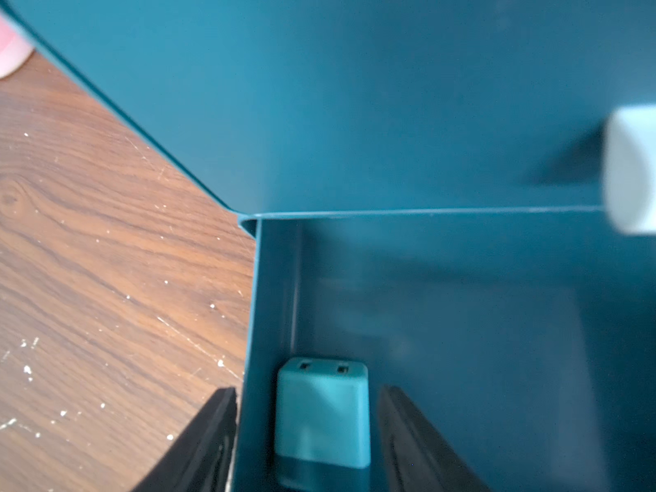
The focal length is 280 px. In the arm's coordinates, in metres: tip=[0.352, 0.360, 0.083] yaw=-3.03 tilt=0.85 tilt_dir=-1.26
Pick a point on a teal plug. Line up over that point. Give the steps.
Teal plug: pixel (321, 419)
Where the gripper would land: (317, 397)
Error right in the picture ≈ 0.002 m
Error up in the picture ≈ -0.008 m
Picture right, in the arm's axes = (cos(yaw), sin(yaw)) = (cos(-3.03), sin(-3.03)) = (-0.994, -0.111)
Picture up, in the arm's axes = (-sin(yaw), cos(yaw)) = (0.111, -0.994)
Move = error right × picture right + error up × picture up = 0.002 × (-0.994, -0.111) + (-0.008) × (0.111, -0.994) = (-0.003, 0.008) m
Goal = tip + move = (0.352, 0.360) + (-0.003, 0.008) = (0.349, 0.368) m
Distance to move = √((-0.003)² + 0.008²) = 0.009 m
Already lined up (within 0.02 m)? 0.009 < 0.02, so yes
